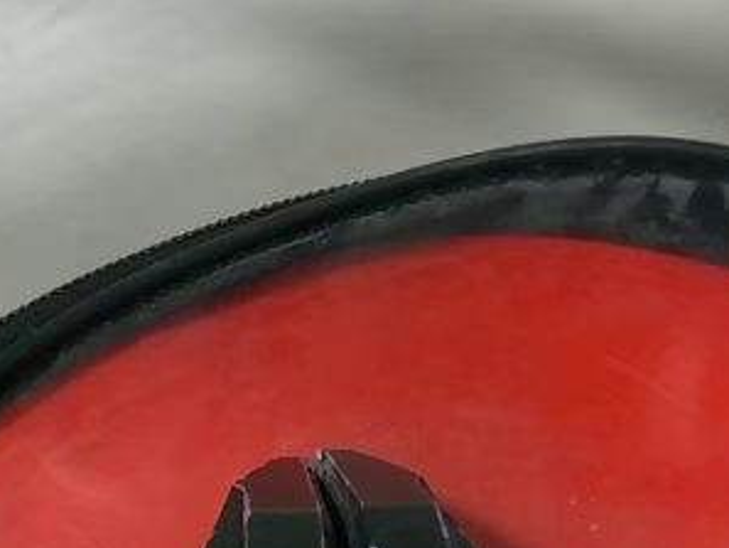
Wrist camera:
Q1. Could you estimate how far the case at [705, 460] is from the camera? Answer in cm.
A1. 11.2

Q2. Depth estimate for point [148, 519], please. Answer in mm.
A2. 103

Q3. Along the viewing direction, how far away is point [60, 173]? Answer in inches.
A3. 7.0

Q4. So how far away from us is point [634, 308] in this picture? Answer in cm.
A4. 12.5

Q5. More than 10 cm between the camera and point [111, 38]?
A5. yes

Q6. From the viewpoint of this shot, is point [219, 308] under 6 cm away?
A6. no

